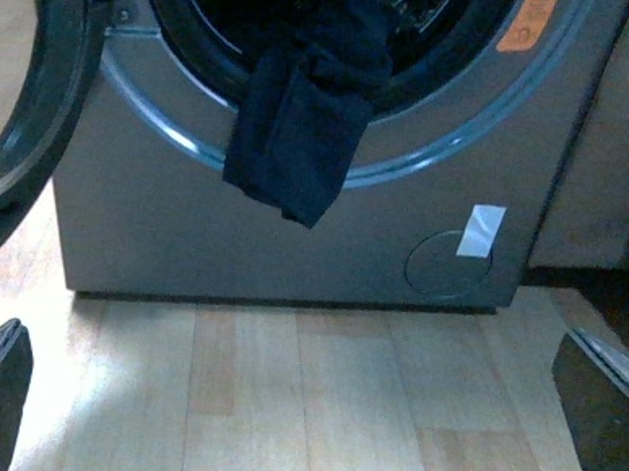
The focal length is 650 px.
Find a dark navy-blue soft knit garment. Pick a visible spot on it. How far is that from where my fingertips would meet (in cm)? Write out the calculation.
Where the fingertips would meet: pixel (283, 363), depth ≈ 10.2 cm
Dark navy-blue soft knit garment: pixel (306, 129), depth ≈ 72.7 cm
Forward = object depth − fingertip depth = 72.7 − 10.2 = 62.5 cm
Right of the fingertips ≈ 8.0 cm
Down from the fingertips ≈ -13.1 cm
Total distance = √(forward² + right² + down²) = √(62.5² + 8.0² + (-13.1)²) = 64.4 cm
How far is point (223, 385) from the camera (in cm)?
81.9
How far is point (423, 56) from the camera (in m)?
0.752
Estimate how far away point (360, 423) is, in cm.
78.5
